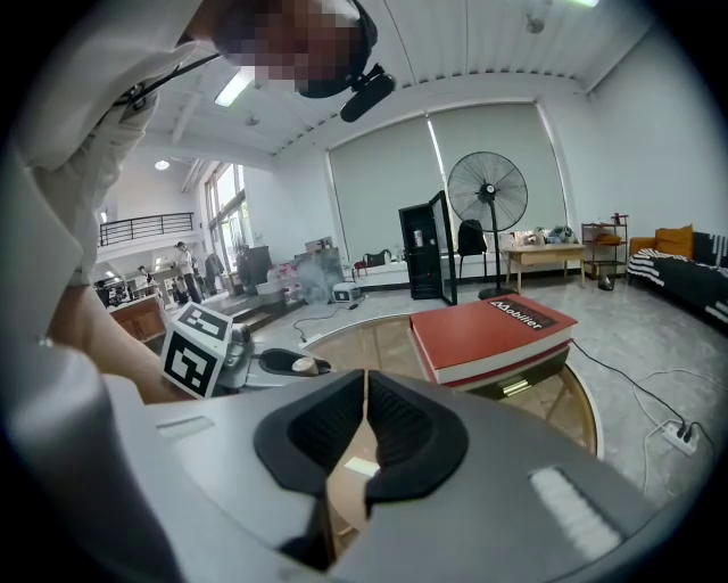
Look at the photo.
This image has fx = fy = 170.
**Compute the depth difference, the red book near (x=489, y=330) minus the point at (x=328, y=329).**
approximately -139 centimeters

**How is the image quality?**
It is a fairly bright fisheye view with strong distortion and dark corners.

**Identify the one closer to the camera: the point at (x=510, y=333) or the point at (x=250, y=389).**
the point at (x=250, y=389)

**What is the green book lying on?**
The book is red, not green, and it lies on a round table.

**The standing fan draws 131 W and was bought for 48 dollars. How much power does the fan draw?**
The standing fan draws 131 W.

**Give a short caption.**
Gripper beside a book on a round table

